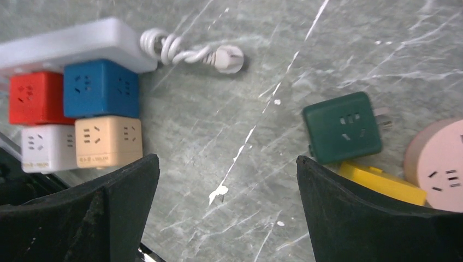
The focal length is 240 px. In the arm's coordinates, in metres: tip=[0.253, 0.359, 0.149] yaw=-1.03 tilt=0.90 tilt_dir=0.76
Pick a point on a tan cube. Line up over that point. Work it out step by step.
Tan cube: at (108, 135)
Where the gripper would land: (261, 145)
Error right in the image ≈ -0.161 m
Error up in the image ≈ 0.013 m
Image right, in the arm's axes = (cos(yaw), sin(yaw)) = (cos(-1.03), sin(-1.03)) = (0.515, -0.857)
Image up, in the arm's axes = (-sin(yaw), cos(yaw)) = (0.857, 0.515)
Move = error right · image right + error up · image up = -0.161 · (0.515, -0.857) + 0.013 · (0.857, 0.515) = (-0.072, 0.145) m
Goal = tip + move = (0.253, 0.359) + (-0.072, 0.145) = (0.181, 0.504) m
Length of the move = √((-0.072)² + 0.145²) = 0.162 m
Lined up already (within 0.02 m)? 0.162 ≥ 0.02, so no
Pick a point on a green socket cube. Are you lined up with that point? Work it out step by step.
Green socket cube: at (339, 119)
Where the gripper would land: (261, 145)
Error right in the image ≈ 0.078 m
Error up in the image ≈ 0.028 m
Image right, in the arm's axes = (cos(yaw), sin(yaw)) = (cos(-1.03), sin(-1.03)) = (0.515, -0.857)
Image up, in the arm's axes = (-sin(yaw), cos(yaw)) = (0.857, 0.515)
Move = error right · image right + error up · image up = 0.078 · (0.515, -0.857) + 0.028 · (0.857, 0.515) = (0.064, -0.052) m
Goal = tip + move = (0.253, 0.359) + (0.064, -0.052) = (0.317, 0.307) m
Length of the move = √(0.064² + (-0.052)²) = 0.082 m
Lined up (within 0.02 m)? 0.082 ≥ 0.02, so no
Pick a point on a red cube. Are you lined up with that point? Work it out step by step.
Red cube: at (36, 87)
Where the gripper would land: (261, 145)
Error right in the image ≈ -0.255 m
Error up in the image ≈ 0.068 m
Image right, in the arm's axes = (cos(yaw), sin(yaw)) = (cos(-1.03), sin(-1.03)) = (0.515, -0.857)
Image up, in the arm's axes = (-sin(yaw), cos(yaw)) = (0.857, 0.515)
Move = error right · image right + error up · image up = -0.255 · (0.515, -0.857) + 0.068 · (0.857, 0.515) = (-0.073, 0.254) m
Goal = tip + move = (0.253, 0.359) + (-0.073, 0.254) = (0.180, 0.613) m
Length of the move = √((-0.073)² + 0.254²) = 0.264 m
Lined up (within 0.02 m)? 0.264 ≥ 0.02, so no
